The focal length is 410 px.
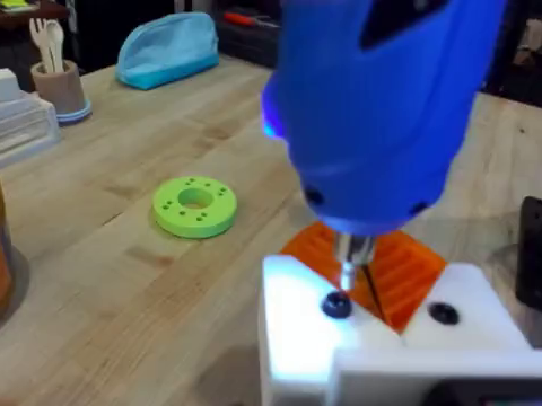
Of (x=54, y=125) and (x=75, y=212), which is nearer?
(x=75, y=212)

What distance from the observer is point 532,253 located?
446mm

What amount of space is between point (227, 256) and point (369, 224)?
0.303 metres

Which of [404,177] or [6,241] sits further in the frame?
[6,241]

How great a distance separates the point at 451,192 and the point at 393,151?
0.504 m

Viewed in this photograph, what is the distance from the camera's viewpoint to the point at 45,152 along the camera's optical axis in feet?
1.622

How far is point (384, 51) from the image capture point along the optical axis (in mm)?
77

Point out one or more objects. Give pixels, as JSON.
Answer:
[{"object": "holder", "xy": [381, 337]}, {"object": "screw", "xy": [338, 305]}]

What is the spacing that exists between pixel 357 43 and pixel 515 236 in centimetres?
49.3

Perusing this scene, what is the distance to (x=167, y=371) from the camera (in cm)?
29.4

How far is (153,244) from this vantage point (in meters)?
0.395

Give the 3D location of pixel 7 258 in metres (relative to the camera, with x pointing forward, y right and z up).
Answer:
(0.295, -0.197, -0.042)

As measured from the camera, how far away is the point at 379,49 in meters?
0.077

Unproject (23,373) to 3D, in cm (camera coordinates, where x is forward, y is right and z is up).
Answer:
(27.5, -17.3, -12.0)

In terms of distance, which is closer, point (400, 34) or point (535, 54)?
point (400, 34)

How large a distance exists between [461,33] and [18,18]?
5.108 ft

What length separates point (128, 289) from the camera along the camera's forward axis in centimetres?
34.7

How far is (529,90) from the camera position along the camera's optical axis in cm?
152.2
